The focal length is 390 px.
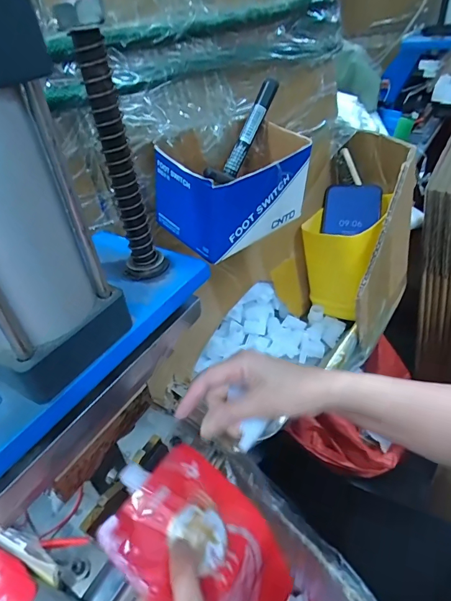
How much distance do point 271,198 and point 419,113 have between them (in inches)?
41.67

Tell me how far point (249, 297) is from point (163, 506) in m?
0.27

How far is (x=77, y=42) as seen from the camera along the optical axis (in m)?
0.21

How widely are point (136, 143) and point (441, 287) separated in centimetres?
76.0

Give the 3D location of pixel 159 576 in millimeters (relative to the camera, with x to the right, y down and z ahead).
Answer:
(-50, 207, 292)

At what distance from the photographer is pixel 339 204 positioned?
55.6 centimetres

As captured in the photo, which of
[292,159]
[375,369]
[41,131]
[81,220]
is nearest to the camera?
[41,131]

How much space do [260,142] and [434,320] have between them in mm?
711

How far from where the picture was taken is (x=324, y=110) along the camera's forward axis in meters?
0.51

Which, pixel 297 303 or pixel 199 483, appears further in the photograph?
pixel 297 303

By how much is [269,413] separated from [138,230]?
19.0cm

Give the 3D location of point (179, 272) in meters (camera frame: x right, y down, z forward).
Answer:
(-0.035, -0.021, 0.292)

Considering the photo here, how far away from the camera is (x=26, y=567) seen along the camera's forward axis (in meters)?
0.33

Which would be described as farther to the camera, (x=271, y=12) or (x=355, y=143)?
(x=355, y=143)

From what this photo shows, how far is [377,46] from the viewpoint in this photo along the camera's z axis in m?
1.19

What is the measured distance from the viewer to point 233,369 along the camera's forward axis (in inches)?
13.87

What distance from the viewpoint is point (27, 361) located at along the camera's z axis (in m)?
0.20

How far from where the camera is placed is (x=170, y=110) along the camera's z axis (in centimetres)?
33.0

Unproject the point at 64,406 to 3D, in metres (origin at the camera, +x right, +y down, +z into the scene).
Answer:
(-0.090, 0.059, 0.218)

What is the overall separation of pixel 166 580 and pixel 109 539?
0.173ft

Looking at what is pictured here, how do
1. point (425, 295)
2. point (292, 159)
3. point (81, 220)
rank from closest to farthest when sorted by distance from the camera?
point (81, 220) → point (292, 159) → point (425, 295)

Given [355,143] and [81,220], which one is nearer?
[81,220]

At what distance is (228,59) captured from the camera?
1.156ft
